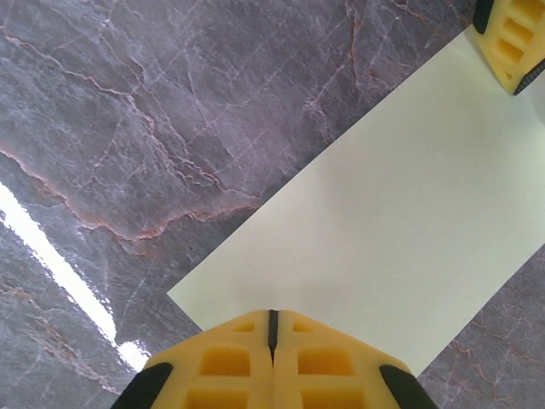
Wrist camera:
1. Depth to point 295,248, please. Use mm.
126 mm
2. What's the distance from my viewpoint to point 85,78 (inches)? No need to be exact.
4 in
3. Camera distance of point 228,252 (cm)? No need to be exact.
12 cm
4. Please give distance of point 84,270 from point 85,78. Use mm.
61 mm
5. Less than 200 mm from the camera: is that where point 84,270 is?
yes
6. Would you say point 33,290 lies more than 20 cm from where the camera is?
no
